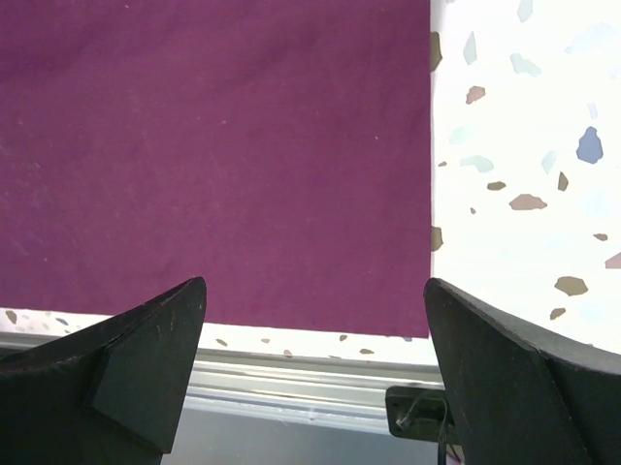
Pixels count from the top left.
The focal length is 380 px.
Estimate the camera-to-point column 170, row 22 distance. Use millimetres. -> 222
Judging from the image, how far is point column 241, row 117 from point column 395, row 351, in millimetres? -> 229
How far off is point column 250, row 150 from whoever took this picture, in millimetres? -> 257
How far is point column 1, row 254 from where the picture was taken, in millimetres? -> 387
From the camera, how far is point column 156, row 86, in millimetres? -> 246
